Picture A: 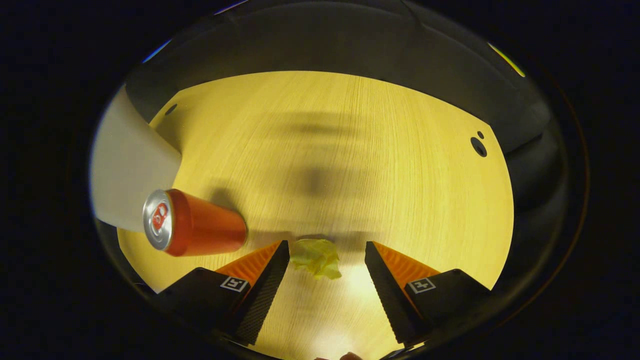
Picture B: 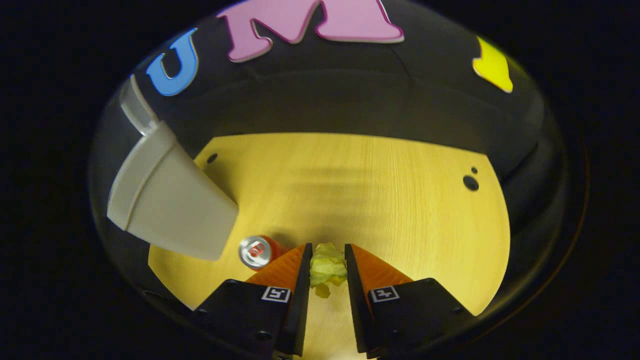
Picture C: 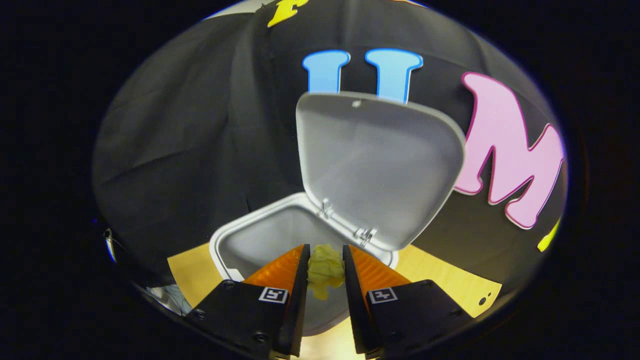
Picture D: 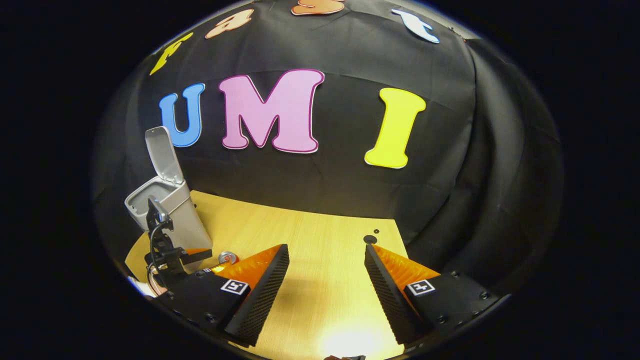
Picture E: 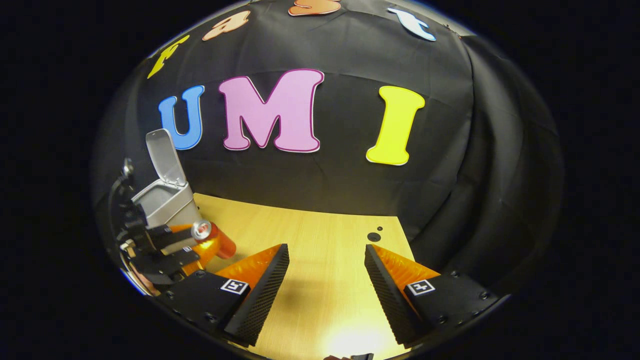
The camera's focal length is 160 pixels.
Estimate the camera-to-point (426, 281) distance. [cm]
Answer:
6.2cm.
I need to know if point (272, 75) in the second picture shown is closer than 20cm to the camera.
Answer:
No.
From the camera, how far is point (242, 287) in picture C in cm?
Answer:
6.2cm.
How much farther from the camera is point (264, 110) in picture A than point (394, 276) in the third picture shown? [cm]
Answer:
13.8cm.
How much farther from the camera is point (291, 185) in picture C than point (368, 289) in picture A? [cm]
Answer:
52.0cm.
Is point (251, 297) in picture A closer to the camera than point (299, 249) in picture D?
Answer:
Yes.
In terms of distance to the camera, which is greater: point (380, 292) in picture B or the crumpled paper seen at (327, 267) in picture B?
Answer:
The crumpled paper seen at (327, 267) in picture B.
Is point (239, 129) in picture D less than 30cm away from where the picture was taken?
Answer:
No.
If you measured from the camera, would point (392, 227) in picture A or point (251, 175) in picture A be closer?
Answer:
Point (392, 227) in picture A.
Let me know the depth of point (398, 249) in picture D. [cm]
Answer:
41.2cm.
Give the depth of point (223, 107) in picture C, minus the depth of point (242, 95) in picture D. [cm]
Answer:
15.9cm.
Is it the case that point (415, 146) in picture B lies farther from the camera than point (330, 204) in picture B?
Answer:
Yes.
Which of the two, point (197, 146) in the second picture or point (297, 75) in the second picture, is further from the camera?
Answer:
Point (197, 146) in the second picture.
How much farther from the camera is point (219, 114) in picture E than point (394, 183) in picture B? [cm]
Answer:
6.0cm.
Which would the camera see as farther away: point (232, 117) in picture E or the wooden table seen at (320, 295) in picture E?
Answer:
Point (232, 117) in picture E.
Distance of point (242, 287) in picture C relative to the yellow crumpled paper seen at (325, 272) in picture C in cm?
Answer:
6.9cm.
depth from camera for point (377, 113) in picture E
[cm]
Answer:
34.6cm.
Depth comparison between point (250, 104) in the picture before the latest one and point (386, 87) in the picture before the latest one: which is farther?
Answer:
Point (250, 104) in the picture before the latest one.
